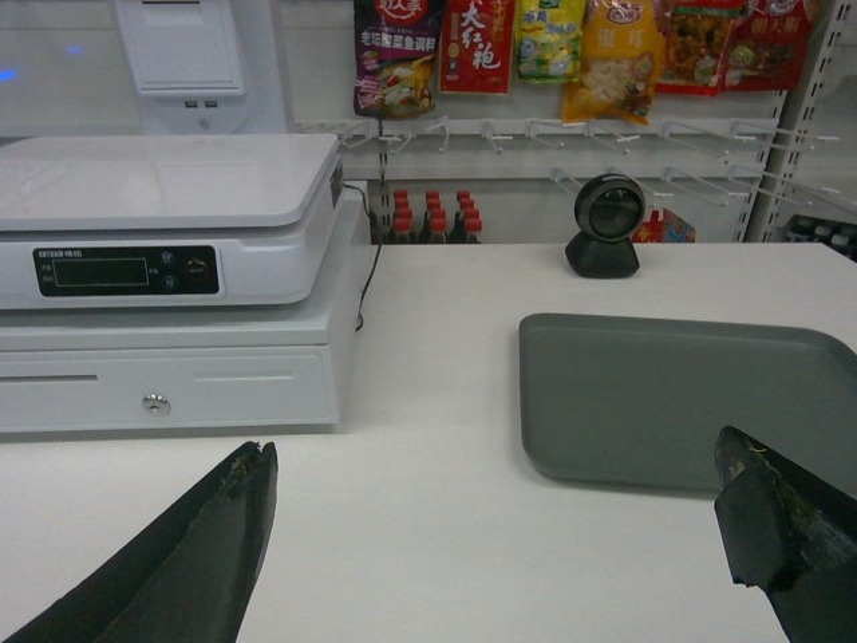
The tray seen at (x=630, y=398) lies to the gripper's right.
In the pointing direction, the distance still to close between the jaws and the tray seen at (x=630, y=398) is 33.0 centimetres.
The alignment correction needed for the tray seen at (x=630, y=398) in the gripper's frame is 17.0 centimetres right and 24.2 centimetres down.
